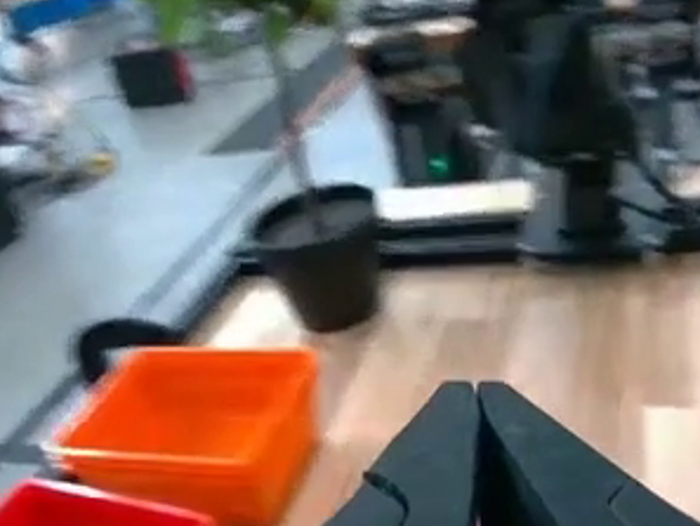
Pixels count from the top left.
**Distance, pixel 406,114 to pixel 590,267, in cm?**
132.5

**I want the one farther from the camera, pixel 406,114 or pixel 218,446.**
pixel 406,114

**Tell me the distance from the camera to pixel 590,267. Answer in cm.**
68.5

**Checking: how far is pixel 232,310 from my camera right now, in cm?**
77.7

**depth from camera for pixel 540,27
Answer in cm.**
40.6

